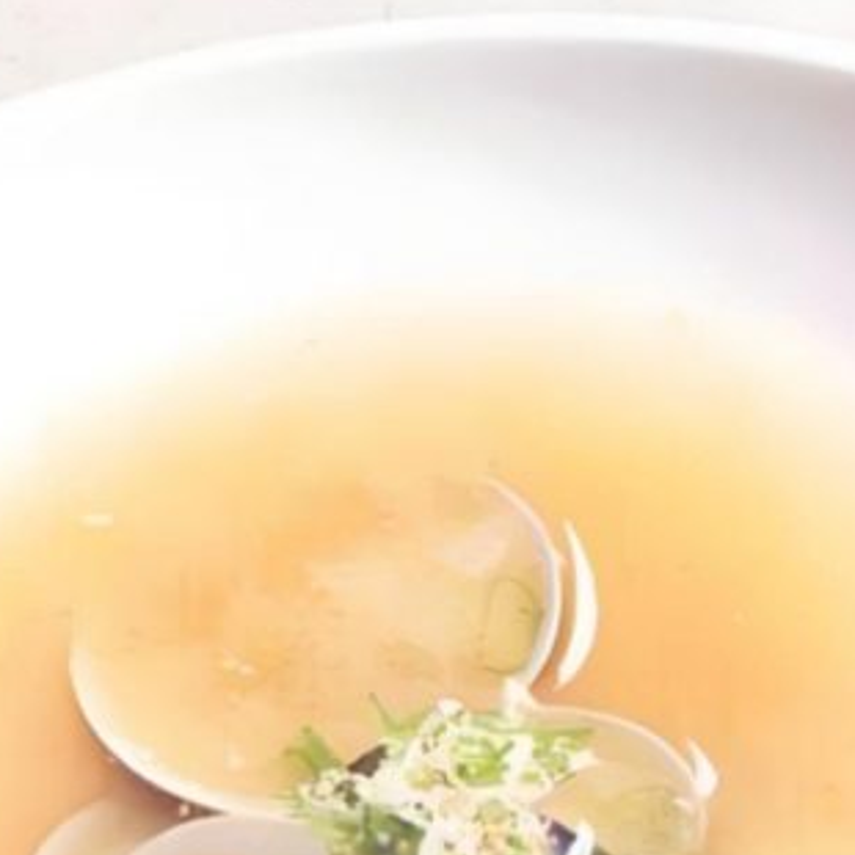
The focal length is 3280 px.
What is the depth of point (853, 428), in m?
0.401
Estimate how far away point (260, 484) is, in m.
0.405
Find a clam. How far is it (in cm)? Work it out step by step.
Position in the image: (318, 638)
Edges: (86, 721), (555, 550)
Span in the image = √((555 − 86)² + (721 − 550)²) = 499 px
True span ≈ 6.1 cm
Depth = focal length × true span ÷ span in the image = 3280 × 6.1 ÷ 499 = 40.1 cm
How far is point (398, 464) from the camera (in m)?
0.405
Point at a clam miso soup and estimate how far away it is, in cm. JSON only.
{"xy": [464, 828], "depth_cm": 37.8}
